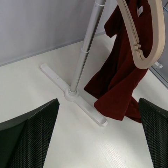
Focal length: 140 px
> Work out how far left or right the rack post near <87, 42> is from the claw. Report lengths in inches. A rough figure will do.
left by 1 in
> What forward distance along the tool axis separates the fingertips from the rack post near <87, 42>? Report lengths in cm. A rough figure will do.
23 cm
